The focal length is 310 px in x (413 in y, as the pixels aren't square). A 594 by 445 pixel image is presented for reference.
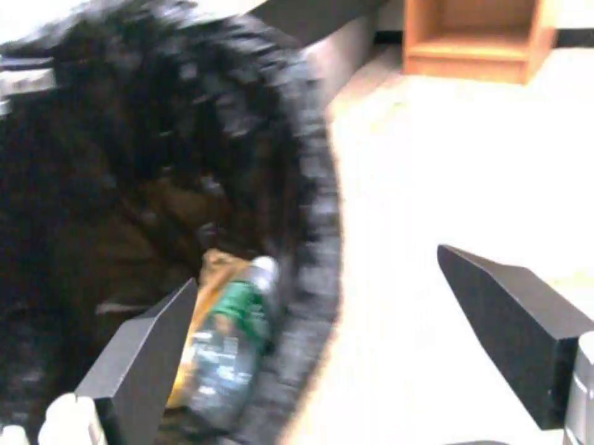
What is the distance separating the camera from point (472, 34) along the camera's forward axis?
1.079 m

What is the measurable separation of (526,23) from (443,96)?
40.7 centimetres

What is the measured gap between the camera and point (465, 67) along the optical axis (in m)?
0.996

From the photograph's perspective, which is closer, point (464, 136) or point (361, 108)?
point (464, 136)

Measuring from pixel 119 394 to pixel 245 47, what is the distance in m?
0.209

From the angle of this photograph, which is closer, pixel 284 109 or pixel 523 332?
pixel 523 332

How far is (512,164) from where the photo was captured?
65.4 cm

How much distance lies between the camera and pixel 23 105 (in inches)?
8.64

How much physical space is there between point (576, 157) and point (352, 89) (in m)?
0.692

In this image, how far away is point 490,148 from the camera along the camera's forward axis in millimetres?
713

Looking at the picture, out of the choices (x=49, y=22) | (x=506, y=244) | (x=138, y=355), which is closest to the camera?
(x=138, y=355)

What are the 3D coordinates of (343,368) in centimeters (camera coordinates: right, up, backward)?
(6.5, -15.6, -41.8)

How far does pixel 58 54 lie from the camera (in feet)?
0.734

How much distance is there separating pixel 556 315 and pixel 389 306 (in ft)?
1.379

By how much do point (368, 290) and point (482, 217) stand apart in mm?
255

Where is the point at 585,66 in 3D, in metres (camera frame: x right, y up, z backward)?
(0.870, 0.341, -0.911)

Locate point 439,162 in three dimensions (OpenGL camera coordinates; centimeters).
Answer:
(33.4, 9.6, -71.1)

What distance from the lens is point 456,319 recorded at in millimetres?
434

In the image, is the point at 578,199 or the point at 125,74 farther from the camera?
the point at 578,199

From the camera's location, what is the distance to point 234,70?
0.240 metres

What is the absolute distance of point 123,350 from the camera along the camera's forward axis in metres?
0.073

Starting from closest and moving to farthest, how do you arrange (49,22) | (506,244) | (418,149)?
(49,22), (506,244), (418,149)

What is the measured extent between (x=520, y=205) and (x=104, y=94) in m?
0.663
